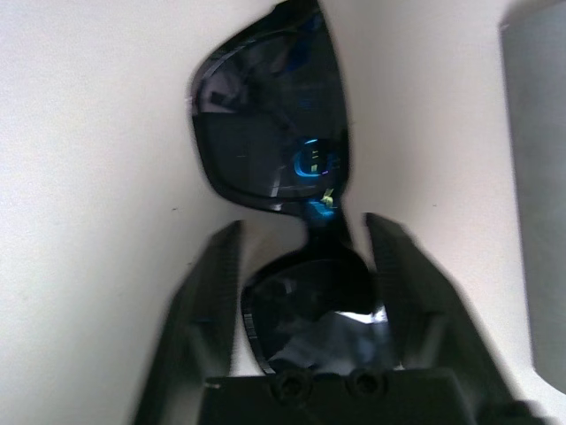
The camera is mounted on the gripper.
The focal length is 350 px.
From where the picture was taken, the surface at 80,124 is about 11.8 cm away.
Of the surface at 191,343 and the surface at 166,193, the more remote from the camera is the surface at 166,193.
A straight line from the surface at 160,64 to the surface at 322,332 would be 10.8 cm long.
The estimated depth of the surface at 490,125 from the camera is 13.7 cm.
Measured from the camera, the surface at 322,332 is 11.8 cm away.
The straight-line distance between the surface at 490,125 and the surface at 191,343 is 13.6 cm.
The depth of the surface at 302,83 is 11.9 cm.
